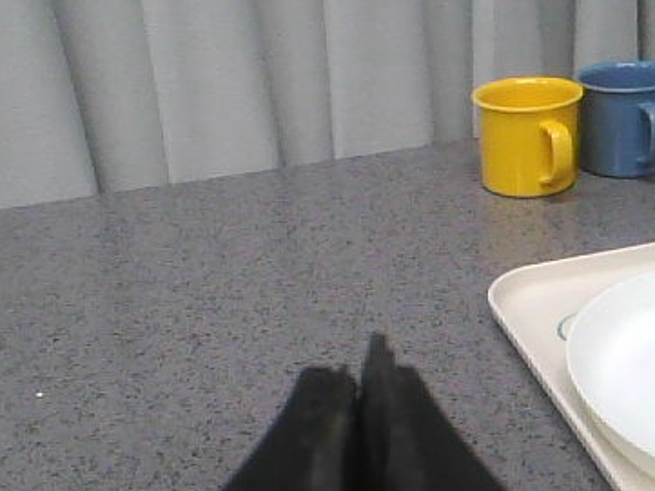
Assess if the spot at [474, 298] is at a larger distance from the camera than the spot at [336, 211].
no
How far off is the spot at [476, 386] from whoever took this picture (inches)?
Around 16.8 in.
Verify: the spot at [26, 26] has smaller depth from the camera than the spot at [599, 346].
no
Between the tray at [547, 327] and the spot at [29, 86], what's the distance (inches)?
Looks like 17.0 in.
Tell me whether the spot at [29, 86] is closer to the camera than the tray at [547, 327].
no
What's the distance to the spot at [530, 232] from the camera position (inches)?
Its depth is about 22.6 in.
